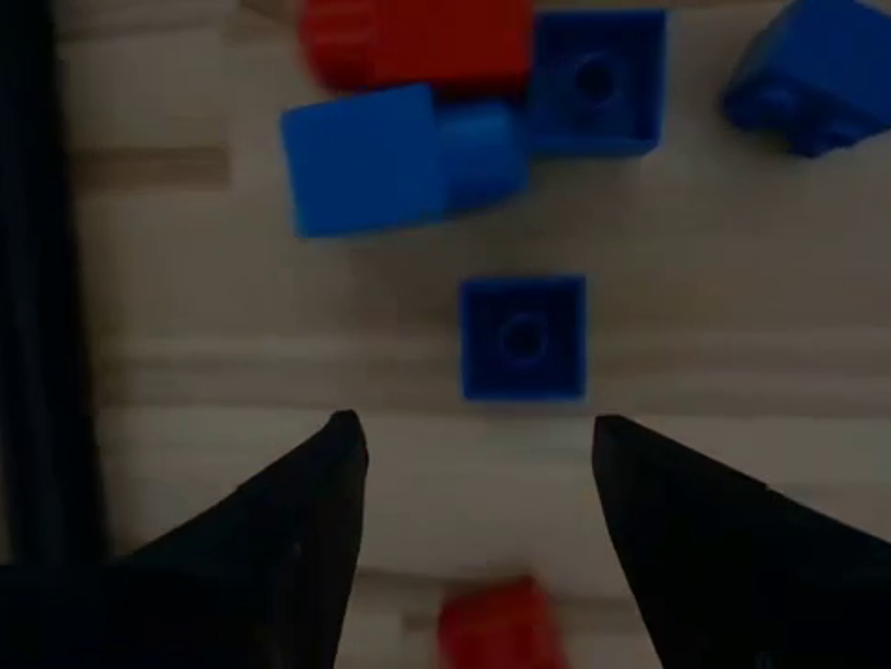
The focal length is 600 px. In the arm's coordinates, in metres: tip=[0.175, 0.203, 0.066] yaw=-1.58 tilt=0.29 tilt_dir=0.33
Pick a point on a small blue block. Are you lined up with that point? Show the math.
Small blue block: pixel (524, 314)
Going straight down, the gripper lands at: (489, 400)
Gap right in the picture ≈ 0.009 m
Gap up in the picture ≈ 0.022 m
Picture right, in the arm's axes = (cos(yaw), sin(yaw)) = (cos(-1.58), sin(-1.58)) = (-0.009, -1.000)
Picture up, in the arm's axes = (-sin(yaw), cos(yaw)) = (1.000, -0.009)
Move = gap right × picture right + gap up × picture up = 0.009 × (-0.009, -1.000) + 0.022 × (1.000, -0.009) = (0.022, -0.009) m
Target = tip + move = (0.175, 0.203) + (0.022, -0.009) = (0.197, 0.194) m
Length of the move = √(0.022² + (-0.009)²) = 0.024 m
Lined up (within 0.02 m)? 0.024 ≥ 0.02, so no
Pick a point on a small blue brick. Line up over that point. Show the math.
Small blue brick: pixel (396, 160)
Going straight down, the gripper lands at: (489, 400)
Gap right in the picture ≈ -0.023 m
Gap up in the picture ≈ 0.059 m
Picture right, in the arm's axes = (cos(yaw), sin(yaw)) = (cos(-1.58), sin(-1.58)) = (-0.009, -1.000)
Picture up, in the arm's axes = (-sin(yaw), cos(yaw)) = (1.000, -0.009)
Move = gap right × picture right + gap up × picture up = -0.023 × (-0.009, -1.000) + 0.059 × (1.000, -0.009) = (0.059, 0.022) m
Target = tip + move = (0.175, 0.203) + (0.059, 0.022) = (0.234, 0.225) m
Length of the move = √(0.059² + 0.022²) = 0.063 m
Lined up already (within 0.02 m)? 0.063 ≥ 0.02, so no
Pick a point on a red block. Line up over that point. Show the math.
Red block: pixel (498, 632)
Going straight down, the gripper lands at: (489, 400)
Gap right in the picture ≈ 0.003 m
Gap up in the picture ≈ -0.070 m
Picture right, in the arm's axes = (cos(yaw), sin(yaw)) = (cos(-1.58), sin(-1.58)) = (-0.009, -1.000)
Picture up, in the arm's axes = (-sin(yaw), cos(yaw)) = (1.000, -0.009)
Move = gap right × picture right + gap up × picture up = 0.003 × (-0.009, -1.000) + (-0.070) × (1.000, -0.009) = (-0.070, -0.002) m
Target = tip + move = (0.175, 0.203) + (-0.070, -0.002) = (0.105, 0.201) m
Length of the move = √((-0.070)² + (-0.002)²) = 0.070 m
Lined up already (within 0.02 m)? 0.070 ≥ 0.02, so no
